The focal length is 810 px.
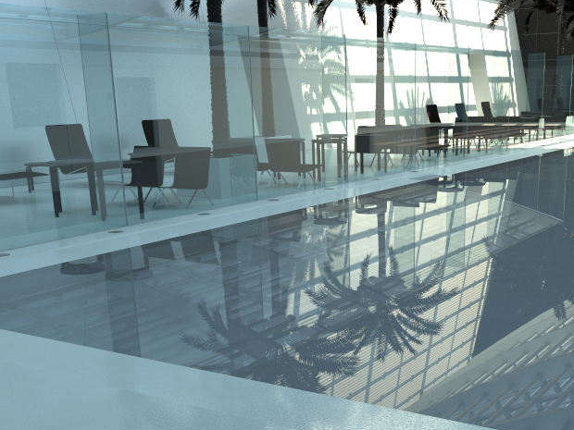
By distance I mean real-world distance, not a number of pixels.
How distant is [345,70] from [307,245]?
6.64 meters

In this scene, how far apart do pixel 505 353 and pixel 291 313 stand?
6.14ft

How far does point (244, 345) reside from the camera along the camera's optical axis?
5.63 m

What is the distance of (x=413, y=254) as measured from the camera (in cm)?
865

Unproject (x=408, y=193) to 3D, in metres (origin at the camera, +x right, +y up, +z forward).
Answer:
(2.10, 0.36, 13.98)

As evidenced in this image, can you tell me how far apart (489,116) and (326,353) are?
55.4 ft

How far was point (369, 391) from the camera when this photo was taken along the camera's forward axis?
182 inches

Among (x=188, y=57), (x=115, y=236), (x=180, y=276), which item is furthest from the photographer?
(x=188, y=57)

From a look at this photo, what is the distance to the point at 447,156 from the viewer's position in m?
19.2

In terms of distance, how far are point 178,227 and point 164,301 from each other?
4.04m

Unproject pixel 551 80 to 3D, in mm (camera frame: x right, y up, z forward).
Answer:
(8064, 4057, 25015)

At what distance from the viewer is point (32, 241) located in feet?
32.1

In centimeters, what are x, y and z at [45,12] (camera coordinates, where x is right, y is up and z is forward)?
(-273, 226, 987)

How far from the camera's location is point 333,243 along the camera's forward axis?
373 inches

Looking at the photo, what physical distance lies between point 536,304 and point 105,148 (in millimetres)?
6230

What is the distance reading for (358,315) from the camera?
6.29m

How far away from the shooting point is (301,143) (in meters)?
14.2

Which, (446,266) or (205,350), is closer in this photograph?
(205,350)

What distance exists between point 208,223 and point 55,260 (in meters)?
2.71

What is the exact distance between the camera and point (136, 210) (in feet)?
36.4

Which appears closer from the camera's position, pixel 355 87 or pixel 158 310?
pixel 158 310

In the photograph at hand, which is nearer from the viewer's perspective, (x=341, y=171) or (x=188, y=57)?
(x=188, y=57)

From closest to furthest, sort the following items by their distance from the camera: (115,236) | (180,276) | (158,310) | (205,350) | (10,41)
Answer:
(205,350) → (158,310) → (180,276) → (10,41) → (115,236)
